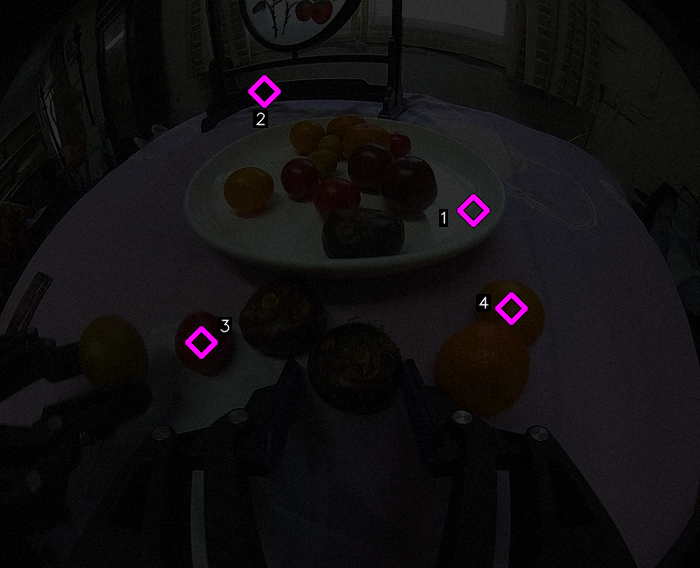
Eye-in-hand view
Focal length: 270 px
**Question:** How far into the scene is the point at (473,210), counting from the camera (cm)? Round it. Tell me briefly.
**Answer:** 18 centimeters, roughly.

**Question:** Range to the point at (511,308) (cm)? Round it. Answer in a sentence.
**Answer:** I'd estimate 11 centimeters.

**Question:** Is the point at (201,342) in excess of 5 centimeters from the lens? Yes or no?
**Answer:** Yes.

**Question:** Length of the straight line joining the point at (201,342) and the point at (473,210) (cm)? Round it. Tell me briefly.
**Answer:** Roughly 20 centimeters in a straight line.

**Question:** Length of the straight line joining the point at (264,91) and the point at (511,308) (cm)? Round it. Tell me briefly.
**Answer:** About 53 centimeters apart.

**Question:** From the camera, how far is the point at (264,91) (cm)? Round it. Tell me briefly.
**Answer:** 37 centimeters.

